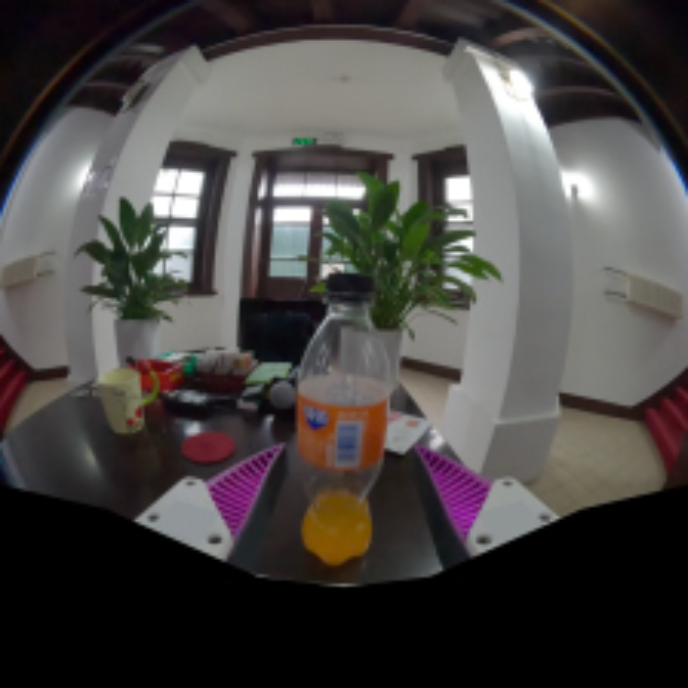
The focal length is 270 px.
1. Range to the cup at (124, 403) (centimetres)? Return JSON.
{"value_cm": 31.0}
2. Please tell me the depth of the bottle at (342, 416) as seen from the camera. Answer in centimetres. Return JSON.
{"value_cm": 14.7}
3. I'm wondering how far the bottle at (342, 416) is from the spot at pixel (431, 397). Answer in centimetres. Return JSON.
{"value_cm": 262.0}
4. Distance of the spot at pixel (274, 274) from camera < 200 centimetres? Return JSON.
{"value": false}
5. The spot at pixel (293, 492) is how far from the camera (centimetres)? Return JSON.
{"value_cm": 28.3}
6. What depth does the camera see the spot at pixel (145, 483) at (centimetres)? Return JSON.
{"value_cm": 22.7}
